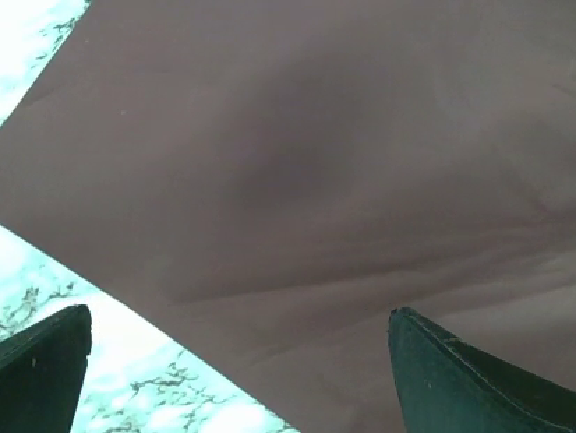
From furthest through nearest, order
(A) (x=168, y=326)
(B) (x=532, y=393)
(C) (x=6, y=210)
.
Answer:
(A) (x=168, y=326) > (C) (x=6, y=210) > (B) (x=532, y=393)

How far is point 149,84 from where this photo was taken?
254 mm

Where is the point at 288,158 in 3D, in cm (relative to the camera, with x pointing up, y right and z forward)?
(2.7, 0.0, 26.4)

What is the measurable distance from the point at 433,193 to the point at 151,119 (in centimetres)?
14.0

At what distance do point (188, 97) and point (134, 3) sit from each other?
0.153 feet

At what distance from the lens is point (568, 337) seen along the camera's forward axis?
29.1cm

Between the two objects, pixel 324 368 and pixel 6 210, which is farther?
pixel 324 368

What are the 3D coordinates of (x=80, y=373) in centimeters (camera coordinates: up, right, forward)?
(-4.1, -5.5, 13.9)

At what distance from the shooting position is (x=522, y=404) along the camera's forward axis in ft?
0.270

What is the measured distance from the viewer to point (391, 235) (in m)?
0.275

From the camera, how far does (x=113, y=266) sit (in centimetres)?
26.8

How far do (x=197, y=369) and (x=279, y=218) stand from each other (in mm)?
96

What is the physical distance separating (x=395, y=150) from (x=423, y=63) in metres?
0.041

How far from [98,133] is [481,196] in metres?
0.187

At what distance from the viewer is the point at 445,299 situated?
28.4 cm

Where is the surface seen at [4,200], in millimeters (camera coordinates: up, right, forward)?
(8, -133, 249)

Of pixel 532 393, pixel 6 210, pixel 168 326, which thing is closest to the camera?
pixel 532 393

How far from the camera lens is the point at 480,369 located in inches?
3.88

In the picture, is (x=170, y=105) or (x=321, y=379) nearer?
(x=170, y=105)

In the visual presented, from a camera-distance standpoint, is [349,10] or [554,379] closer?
[349,10]

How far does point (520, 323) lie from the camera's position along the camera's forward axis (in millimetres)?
289

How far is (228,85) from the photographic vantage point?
0.841 feet

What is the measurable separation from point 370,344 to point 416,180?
89mm
